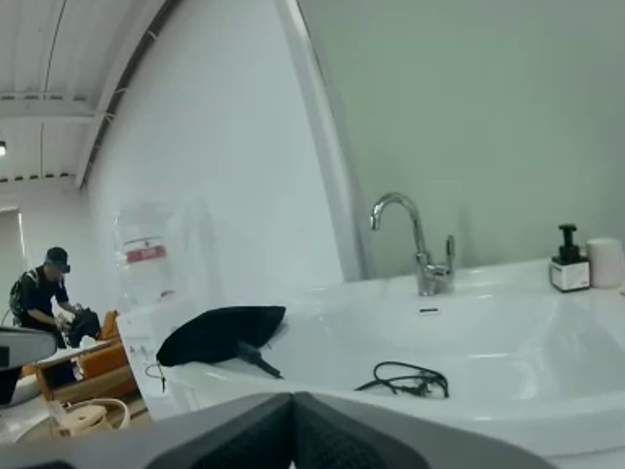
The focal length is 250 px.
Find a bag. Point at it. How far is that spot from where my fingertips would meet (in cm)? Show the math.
Where the fingertips would meet: pixel (275, 385), depth ≈ 10.7 cm
Bag: pixel (223, 333), depth ≈ 51.0 cm
Forward = object depth − fingertip depth = 51.0 − 10.7 = 40.3 cm
Right of the fingertips ≈ -13.7 cm
Down from the fingertips ≈ 8.4 cm
Total distance = √(forward² + right² + down²) = √(40.3² + (-13.7)² + 8.4²) = 43.4 cm
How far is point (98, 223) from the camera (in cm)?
279.5
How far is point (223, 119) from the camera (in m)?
0.985
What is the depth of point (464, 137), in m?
0.588
